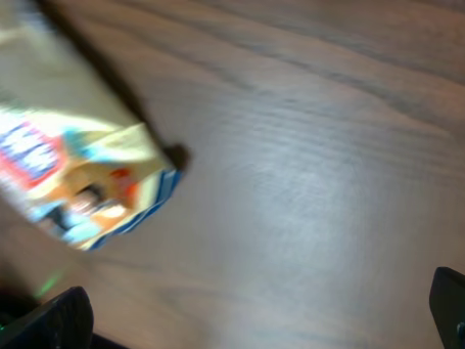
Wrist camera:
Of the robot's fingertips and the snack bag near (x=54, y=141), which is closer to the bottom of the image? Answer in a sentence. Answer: The robot's fingertips are closer to the bottom edge than the snack bag near (x=54, y=141).
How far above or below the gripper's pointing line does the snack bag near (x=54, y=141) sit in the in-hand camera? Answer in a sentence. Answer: Looking through the wrist camera, the vertical separation between the gripper's forward line and the snack bag near (x=54, y=141) is 0.011 m up.
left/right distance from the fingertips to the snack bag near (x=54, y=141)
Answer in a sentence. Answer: Compared with the fingertips, the snack bag near (x=54, y=141) sits off to the side by 0.119 m left.
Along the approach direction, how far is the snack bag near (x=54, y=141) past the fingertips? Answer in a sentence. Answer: The fingertips would come level with the snack bag near (x=54, y=141) after a forward move of 0.118 m.
